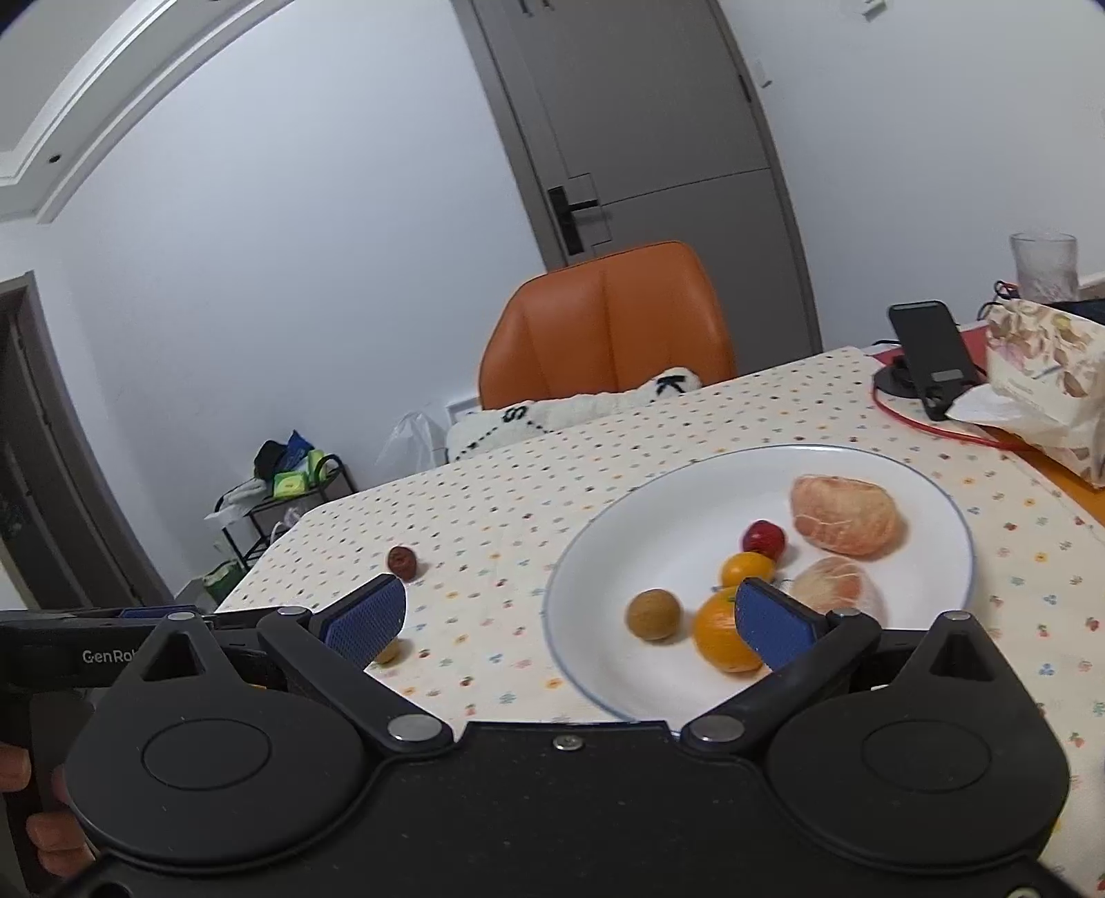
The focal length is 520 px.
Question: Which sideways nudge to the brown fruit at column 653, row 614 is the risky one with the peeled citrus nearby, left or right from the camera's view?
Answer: Right

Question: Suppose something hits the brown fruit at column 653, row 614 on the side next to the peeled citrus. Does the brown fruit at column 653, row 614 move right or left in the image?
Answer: Left

